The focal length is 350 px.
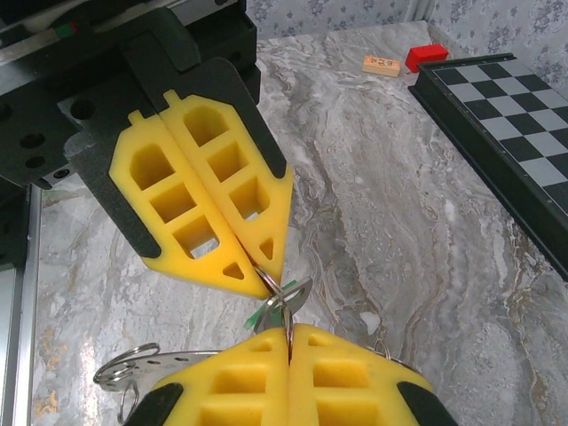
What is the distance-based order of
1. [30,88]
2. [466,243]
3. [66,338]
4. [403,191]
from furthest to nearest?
1. [403,191]
2. [466,243]
3. [66,338]
4. [30,88]

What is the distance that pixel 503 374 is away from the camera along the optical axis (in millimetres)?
307

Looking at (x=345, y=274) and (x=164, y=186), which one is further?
(x=345, y=274)

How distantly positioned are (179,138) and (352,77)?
20.96 inches

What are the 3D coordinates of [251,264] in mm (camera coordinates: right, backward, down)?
(-10, -105, 16)

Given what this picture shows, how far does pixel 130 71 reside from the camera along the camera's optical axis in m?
0.10

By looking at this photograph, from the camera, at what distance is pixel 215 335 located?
312mm

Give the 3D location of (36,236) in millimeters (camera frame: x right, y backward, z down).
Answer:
(-261, -361, 24)

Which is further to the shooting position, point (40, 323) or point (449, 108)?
point (449, 108)

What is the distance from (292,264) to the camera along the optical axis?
360 mm

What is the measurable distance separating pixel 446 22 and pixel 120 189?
818 mm

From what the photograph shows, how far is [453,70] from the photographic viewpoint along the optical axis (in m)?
0.53

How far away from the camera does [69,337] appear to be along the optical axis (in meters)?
0.30

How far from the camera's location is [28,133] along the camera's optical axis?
101mm

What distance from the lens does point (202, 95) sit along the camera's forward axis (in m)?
0.10

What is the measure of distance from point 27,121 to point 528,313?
420mm

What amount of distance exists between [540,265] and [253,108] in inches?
16.04

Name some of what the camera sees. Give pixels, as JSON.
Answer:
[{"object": "silvery blade", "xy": [301, 295]}, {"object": "key", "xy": [264, 311]}]
